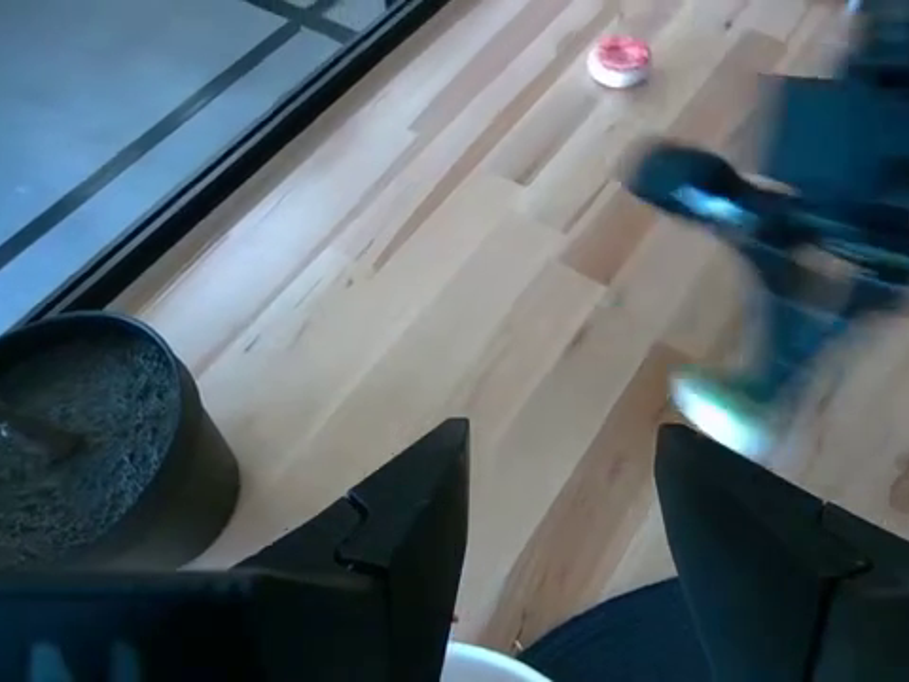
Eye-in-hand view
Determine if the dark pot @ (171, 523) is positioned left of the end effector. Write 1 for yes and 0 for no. 1
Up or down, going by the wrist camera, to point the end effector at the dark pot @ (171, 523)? Shift down.
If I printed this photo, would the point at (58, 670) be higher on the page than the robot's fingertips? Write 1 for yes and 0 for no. 0.
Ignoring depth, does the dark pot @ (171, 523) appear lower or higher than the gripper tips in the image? In the image, the dark pot @ (171, 523) appears lower than the gripper tips.
